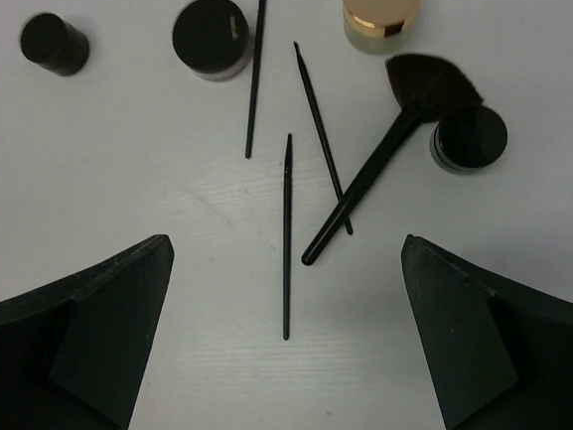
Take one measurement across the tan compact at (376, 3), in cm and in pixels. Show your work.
Real size ≈ 5.1 cm
Edge pixels: (344, 3), (420, 3)
Apparent size = 420 - 344 = 76 px
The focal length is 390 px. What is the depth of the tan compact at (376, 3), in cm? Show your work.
Depth = focal length × real size / apparent size = 390 × 5.1 / 76 = 26.2 cm
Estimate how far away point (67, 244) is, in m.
0.338
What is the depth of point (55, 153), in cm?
34.8
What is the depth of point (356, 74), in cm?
30.9
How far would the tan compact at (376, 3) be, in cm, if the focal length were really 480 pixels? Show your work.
Depth = focal length × real size / apparent size = 480 × 5.1 / 76 = 32.2 cm
